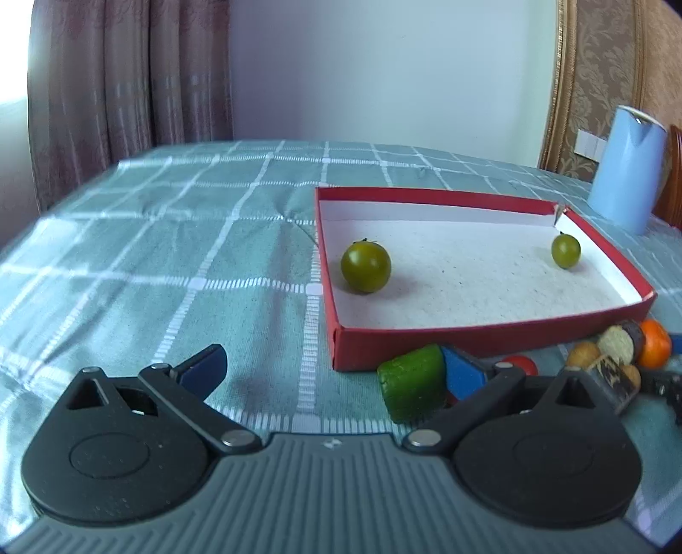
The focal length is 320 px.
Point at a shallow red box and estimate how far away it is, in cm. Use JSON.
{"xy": [474, 281], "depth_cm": 24.2}
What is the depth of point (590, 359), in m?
0.145
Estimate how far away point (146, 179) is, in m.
0.415
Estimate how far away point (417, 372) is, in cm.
12.7
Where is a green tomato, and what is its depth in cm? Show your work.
Location: (365, 262)
Endpoints: (343, 255), (389, 278)
Apparent span = √((389 − 343)² + (278 − 255)²) = 51 px
True span ≈ 3.5 cm
Distance = focal length × true span / apparent span = 320 × 3.5 / 51 = 22.0 cm
